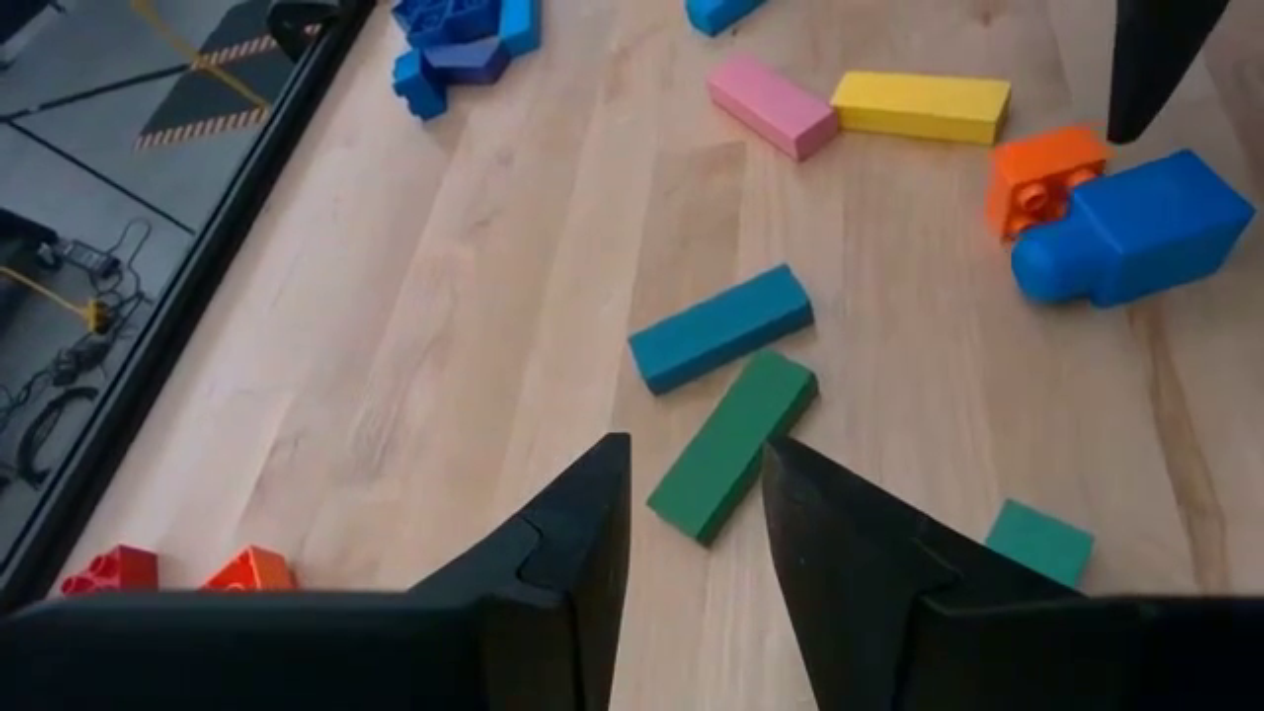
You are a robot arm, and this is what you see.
(1) Seen from the reverse side of a transparent slide of this photo, which side of the blue bar at (721, 326) is the yellow bar at (919, 103) on: left or right?
Solution: left
(2) After applying np.flipud to the image, which would appear lower, the yellow bar at (919, 103) or the blue bar at (721, 326)?
Solution: the yellow bar
